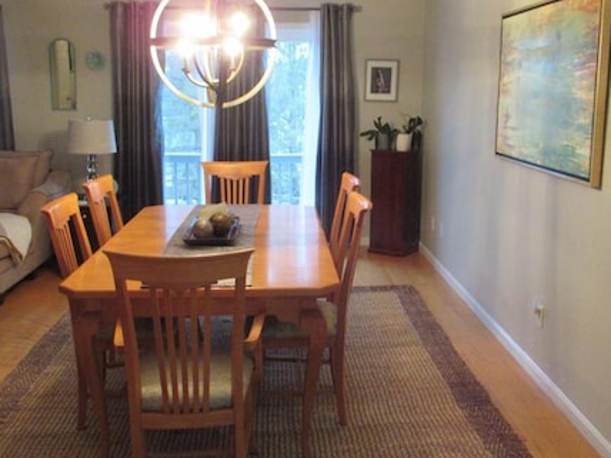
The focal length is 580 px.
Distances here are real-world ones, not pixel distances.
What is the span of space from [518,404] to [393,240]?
8.00 feet

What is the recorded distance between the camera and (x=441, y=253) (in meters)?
4.69

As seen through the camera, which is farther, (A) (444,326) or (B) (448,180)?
(B) (448,180)

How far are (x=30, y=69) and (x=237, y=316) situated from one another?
4.24 metres

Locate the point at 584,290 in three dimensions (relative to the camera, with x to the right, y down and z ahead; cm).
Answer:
(119, 26, 250)

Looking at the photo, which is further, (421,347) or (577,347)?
(421,347)

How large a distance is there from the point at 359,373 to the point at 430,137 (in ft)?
8.52

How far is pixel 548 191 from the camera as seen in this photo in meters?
2.81

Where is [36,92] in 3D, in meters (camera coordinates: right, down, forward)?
(-2.37, -1.21, 5.10)

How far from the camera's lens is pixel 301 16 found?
5.05 metres

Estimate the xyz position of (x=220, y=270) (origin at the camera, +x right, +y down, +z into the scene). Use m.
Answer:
(-0.25, 0.12, 1.73)

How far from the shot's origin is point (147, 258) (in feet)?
5.45

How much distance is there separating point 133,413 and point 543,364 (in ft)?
6.59

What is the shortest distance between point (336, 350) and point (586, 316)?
1.07 meters

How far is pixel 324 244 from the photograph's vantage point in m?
2.64

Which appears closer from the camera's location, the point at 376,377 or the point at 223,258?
the point at 223,258

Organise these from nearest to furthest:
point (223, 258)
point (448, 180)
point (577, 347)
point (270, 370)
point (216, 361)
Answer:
point (223, 258) → point (216, 361) → point (577, 347) → point (270, 370) → point (448, 180)

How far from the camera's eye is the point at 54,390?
292 cm

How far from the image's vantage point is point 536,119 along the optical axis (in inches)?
113

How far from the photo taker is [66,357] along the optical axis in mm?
3254

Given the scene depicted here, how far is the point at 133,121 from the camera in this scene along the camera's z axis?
5046 mm

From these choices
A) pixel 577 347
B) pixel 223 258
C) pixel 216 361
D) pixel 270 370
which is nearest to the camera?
pixel 223 258

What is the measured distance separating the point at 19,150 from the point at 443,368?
4.11m
